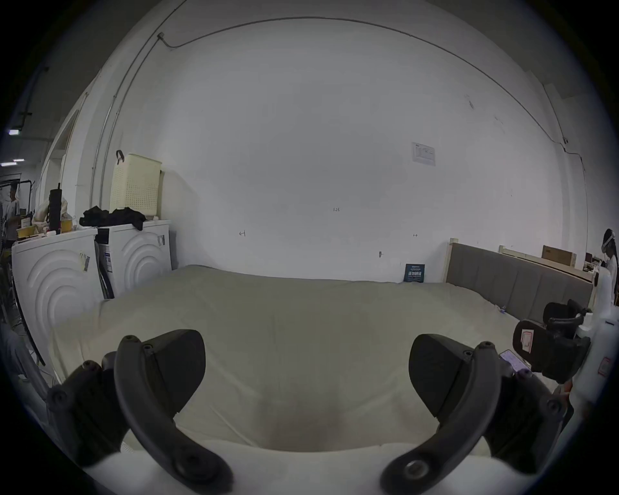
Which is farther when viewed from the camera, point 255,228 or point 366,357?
point 255,228

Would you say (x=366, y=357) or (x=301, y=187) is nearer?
(x=366, y=357)

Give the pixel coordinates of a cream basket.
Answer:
[133, 184]

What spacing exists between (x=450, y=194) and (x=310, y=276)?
1287mm

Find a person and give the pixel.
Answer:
(611,253)

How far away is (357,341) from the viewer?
21.22 inches

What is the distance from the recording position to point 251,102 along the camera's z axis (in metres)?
1.064

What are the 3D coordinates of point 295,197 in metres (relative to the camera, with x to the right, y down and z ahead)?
(-0.095, -0.335, 1.178)

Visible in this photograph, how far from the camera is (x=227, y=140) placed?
1118mm

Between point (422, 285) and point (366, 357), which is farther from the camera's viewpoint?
point (422, 285)

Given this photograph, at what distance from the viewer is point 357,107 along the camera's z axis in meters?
1.061

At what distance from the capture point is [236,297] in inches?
31.14

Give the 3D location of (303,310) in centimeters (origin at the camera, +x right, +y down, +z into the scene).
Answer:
(-2.7, 26.1, 74.2)

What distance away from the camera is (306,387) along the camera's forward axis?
351 mm

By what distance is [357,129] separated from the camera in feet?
3.584

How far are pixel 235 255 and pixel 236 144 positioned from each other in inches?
31.94

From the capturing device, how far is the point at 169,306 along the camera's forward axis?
1.943 ft

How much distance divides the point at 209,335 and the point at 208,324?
0.217ft

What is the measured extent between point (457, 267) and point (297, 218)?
119.1 cm
